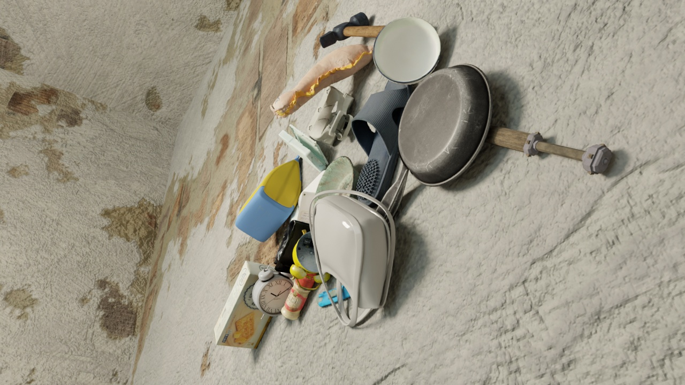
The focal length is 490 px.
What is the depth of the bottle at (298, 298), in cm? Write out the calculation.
Endpoints: (306, 276), (288, 319)
Actual span ≈ 9.7 cm
Span in pixels = √((306 - 288)² + (319 - 276)²) = 47 px
Depth = focal length × actual span / span in pixels = 490 × 9.7 / 47 = 101.1 cm
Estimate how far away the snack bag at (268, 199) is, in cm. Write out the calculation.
Endpoints: (299, 157), (241, 231)
Actual span ≈ 24.2 cm
Span in pixels = √((299 - 241)² + (231 - 157)²) = 94 px
Depth = focal length × actual span / span in pixels = 490 × 24.2 / 94 = 126.1 cm
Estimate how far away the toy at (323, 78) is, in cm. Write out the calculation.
Endpoints: (270, 110), (371, 47)
Actual span ≈ 25.8 cm
Span in pixels = √((371 - 270)² + (110 - 47)²) = 119 px
Depth = focal length × actual span / span in pixels = 490 × 25.8 / 119 = 106.2 cm
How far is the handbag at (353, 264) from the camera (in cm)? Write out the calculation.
Endpoints: (350, 189), (350, 327)
Actual span ≈ 23.6 cm
Span in pixels = 327 - 189 = 138 px
Depth = focal length × actual span / span in pixels = 490 × 23.6 / 138 = 83.8 cm
